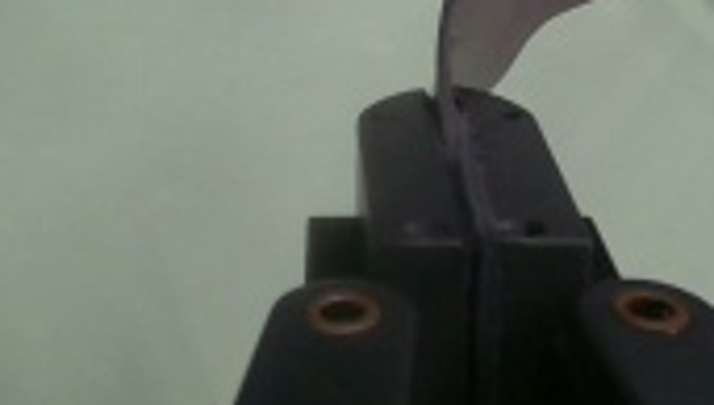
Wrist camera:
From where this photo was taken, how far away is point column 73, row 382, in mm? Leave out the unit.
=> 211
What's the camera depth reading for point column 624, row 144, in mm? Leave out the unit.
=> 244
Could you estimate how far point column 682, row 110 is from the camera, in mm? Leave out the unit.
=> 249
Report the depth value at point column 18, row 306. Use mm. Leave out the unit.
=> 220
What's the range from the camera to point column 235, row 286, in mm? Leave out the unit.
=> 223
which of point column 31, row 352 and point column 553, row 123 does the camera see from farther away
=> point column 553, row 123
